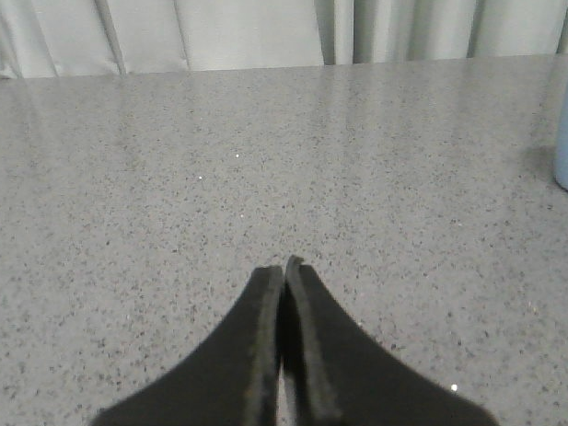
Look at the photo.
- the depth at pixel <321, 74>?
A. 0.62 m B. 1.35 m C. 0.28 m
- A
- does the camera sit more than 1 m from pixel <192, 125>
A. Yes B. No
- B
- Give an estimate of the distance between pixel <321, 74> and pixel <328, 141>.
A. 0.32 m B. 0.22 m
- B
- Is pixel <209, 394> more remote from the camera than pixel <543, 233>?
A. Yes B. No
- B
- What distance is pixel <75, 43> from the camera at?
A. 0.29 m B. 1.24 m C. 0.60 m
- C
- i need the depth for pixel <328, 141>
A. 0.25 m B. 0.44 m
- B
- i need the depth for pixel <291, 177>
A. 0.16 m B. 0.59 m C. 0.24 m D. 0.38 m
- D
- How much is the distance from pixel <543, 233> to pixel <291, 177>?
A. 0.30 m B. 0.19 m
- B
